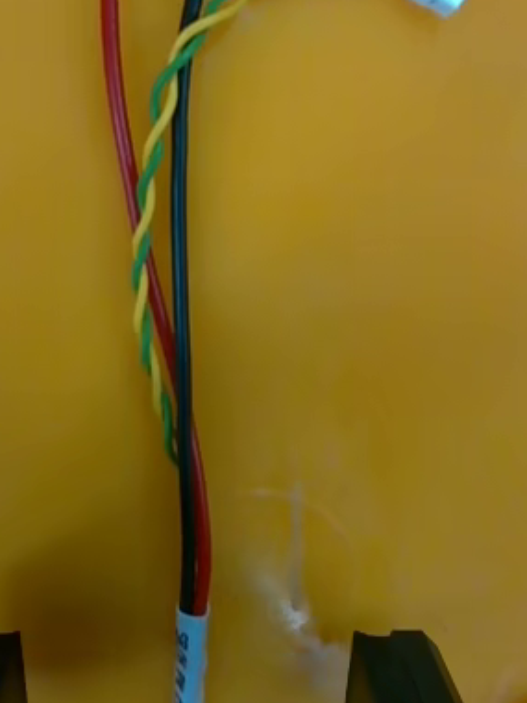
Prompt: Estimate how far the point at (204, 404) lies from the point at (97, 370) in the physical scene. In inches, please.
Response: 0.6 inches

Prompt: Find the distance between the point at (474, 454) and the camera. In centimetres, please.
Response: 10.5 centimetres

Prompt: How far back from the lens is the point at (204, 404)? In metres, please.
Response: 0.097 metres

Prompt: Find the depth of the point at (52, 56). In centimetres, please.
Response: 7.9 centimetres

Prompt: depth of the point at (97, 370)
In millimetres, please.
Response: 94 millimetres

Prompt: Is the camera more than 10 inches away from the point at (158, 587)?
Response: no

